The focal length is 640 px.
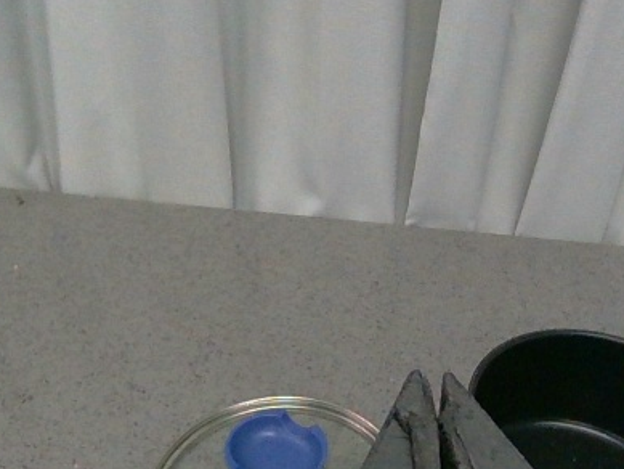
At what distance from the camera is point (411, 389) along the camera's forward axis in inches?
3.54

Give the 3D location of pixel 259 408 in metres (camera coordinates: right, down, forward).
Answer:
(-0.039, 0.128, 0.468)

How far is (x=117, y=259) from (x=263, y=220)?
0.16 m

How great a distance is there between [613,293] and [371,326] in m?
0.26

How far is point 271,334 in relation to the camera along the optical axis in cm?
55.3

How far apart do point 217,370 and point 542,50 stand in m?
0.43

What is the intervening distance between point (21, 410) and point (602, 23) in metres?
0.58

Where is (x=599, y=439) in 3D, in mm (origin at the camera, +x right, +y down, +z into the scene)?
(209, 149, 441)

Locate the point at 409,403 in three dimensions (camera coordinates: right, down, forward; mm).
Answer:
(14, 23, 87)

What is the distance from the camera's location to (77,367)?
0.51 metres

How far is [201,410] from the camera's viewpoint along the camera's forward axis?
47.4cm

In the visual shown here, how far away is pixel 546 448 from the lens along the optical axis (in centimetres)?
43.4

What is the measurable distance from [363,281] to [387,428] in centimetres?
54.6

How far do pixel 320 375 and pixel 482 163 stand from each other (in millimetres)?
307

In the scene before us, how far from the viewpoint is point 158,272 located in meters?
0.63

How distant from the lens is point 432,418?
83 millimetres

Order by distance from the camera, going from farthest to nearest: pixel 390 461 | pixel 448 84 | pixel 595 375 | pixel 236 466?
pixel 448 84, pixel 595 375, pixel 236 466, pixel 390 461

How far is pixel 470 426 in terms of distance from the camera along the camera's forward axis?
3.20 inches

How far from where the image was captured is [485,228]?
0.72 meters

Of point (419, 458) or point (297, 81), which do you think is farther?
point (297, 81)

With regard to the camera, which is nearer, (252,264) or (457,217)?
(252,264)

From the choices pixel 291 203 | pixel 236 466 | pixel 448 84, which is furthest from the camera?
pixel 291 203

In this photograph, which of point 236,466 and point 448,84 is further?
point 448,84
